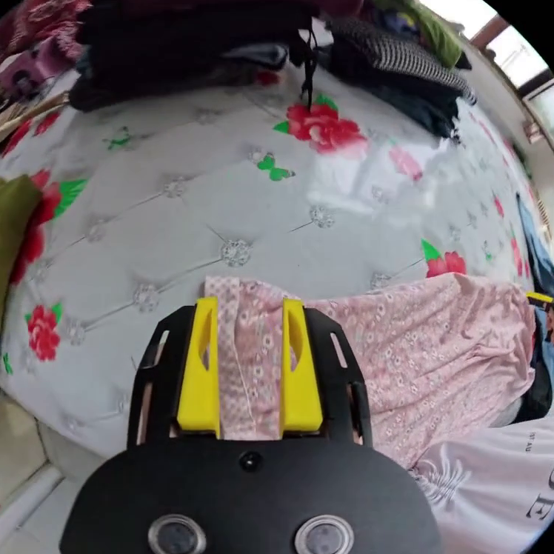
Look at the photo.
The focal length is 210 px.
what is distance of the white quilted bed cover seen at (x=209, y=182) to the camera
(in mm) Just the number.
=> 248
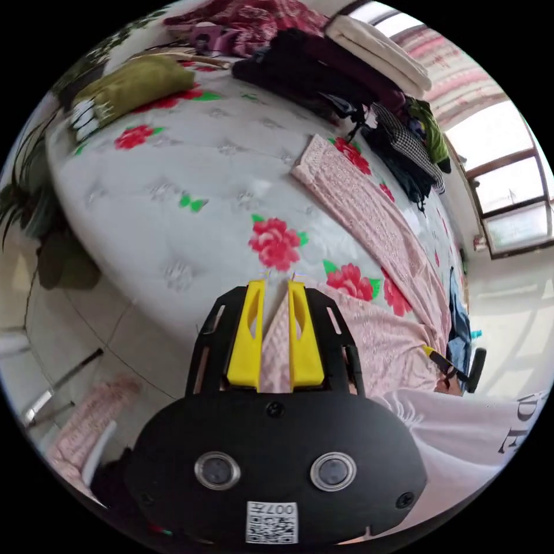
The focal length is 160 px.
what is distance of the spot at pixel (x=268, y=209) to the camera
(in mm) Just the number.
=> 240
